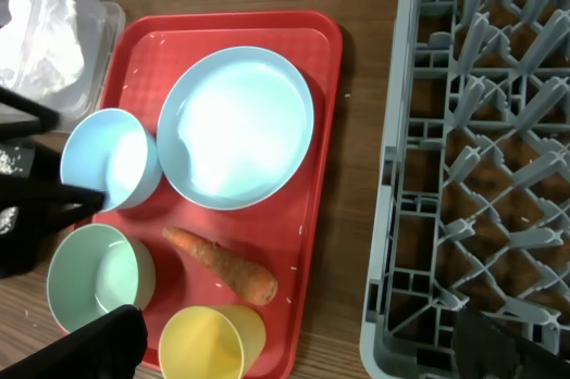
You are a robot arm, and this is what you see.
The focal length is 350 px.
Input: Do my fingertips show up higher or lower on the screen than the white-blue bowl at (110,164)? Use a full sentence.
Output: The fingertips are lower in the picture.
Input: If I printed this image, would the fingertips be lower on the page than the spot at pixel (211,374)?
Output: No.
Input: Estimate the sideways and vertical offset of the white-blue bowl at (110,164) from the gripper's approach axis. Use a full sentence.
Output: To line the gripper up with the white-blue bowl at (110,164) in its own frame, it should move 0.235 m left and 0.077 m down.
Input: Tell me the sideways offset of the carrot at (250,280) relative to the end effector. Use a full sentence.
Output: Measured sideways from the fingers, the position of the carrot at (250,280) is 0.044 m left.
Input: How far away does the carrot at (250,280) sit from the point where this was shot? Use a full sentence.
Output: Relative to the camera, the carrot at (250,280) sits at a depth of 0.328 m.
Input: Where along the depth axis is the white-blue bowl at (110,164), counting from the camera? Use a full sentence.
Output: The white-blue bowl at (110,164) is at a depth of 0.439 m.
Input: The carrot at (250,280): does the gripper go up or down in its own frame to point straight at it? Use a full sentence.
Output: In gripper coordinates, pointing straight at the carrot at (250,280) requires the gripper to move down.
